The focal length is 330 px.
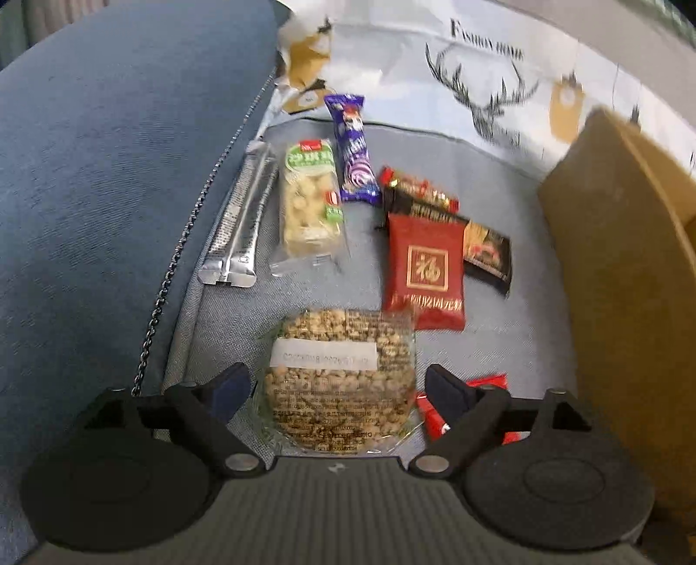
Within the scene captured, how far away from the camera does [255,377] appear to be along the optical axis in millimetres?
180

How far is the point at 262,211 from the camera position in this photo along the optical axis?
0.765 ft

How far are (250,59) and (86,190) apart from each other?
0.706 ft

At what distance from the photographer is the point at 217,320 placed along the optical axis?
0.20 m

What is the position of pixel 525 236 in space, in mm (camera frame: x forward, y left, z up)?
(259, -171, 50)

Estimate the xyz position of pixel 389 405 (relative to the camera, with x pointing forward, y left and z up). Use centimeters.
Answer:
(12.6, -2.1, -4.7)

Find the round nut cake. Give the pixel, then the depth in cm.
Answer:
(342, 378), 12.9 cm

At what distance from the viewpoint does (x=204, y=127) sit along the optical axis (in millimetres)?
177

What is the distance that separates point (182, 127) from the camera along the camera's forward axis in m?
0.15

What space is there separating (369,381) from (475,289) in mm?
137

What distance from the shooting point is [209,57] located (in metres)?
0.16

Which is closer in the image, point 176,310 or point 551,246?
point 176,310

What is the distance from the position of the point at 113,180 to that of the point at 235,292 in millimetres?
115

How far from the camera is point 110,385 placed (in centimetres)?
11.1

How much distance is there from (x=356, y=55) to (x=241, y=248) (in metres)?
0.34

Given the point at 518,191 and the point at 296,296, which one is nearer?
the point at 296,296

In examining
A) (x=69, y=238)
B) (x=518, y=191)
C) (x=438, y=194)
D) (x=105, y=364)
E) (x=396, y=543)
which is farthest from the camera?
(x=518, y=191)

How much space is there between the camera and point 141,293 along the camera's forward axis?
13.7 cm
